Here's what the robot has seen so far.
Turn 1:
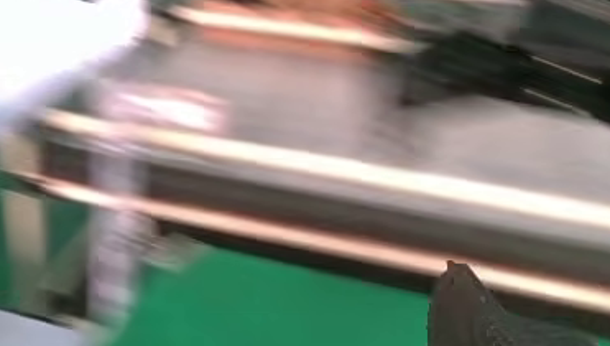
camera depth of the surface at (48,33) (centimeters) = 66
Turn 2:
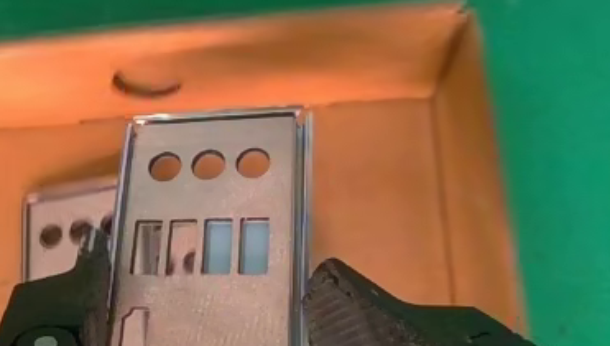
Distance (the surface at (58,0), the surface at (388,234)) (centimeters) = 14
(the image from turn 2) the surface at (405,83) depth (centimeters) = 22
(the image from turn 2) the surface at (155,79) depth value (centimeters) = 20
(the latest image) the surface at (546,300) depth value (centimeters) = 22
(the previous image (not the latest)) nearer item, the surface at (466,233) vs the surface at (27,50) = surface at (27,50)
